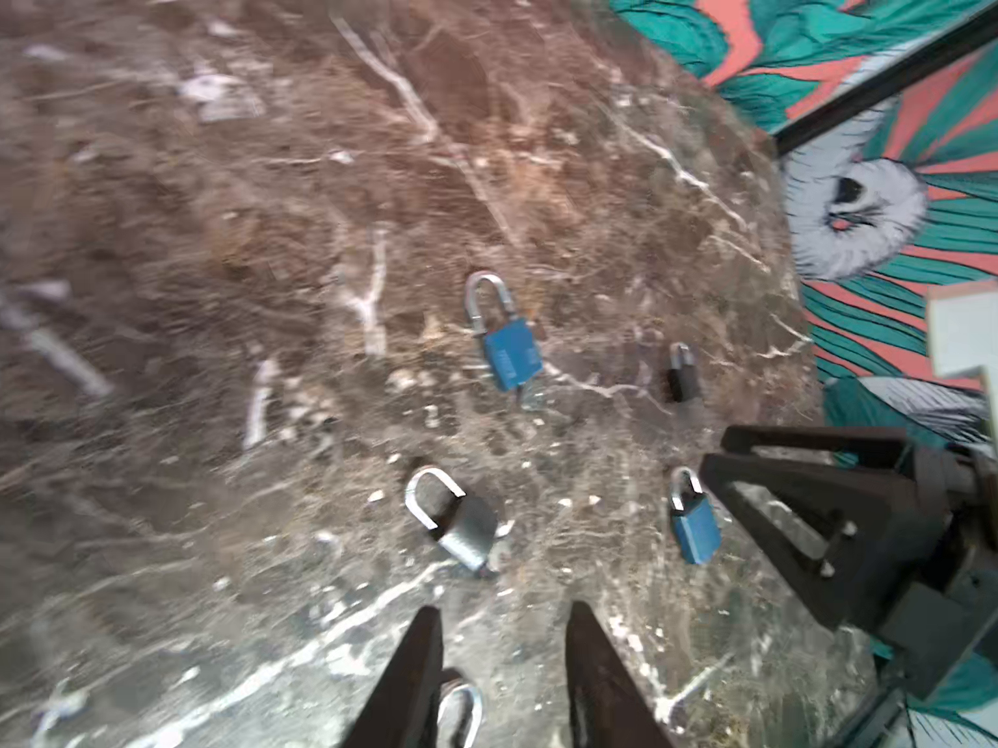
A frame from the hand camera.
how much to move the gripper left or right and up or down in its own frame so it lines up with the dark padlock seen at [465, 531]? Left by 0.015 m, down by 0.088 m.
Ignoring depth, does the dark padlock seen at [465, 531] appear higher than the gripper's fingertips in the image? Yes.
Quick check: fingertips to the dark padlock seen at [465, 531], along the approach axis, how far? About 0.115 m.
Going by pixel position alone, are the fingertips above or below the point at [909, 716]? Above.
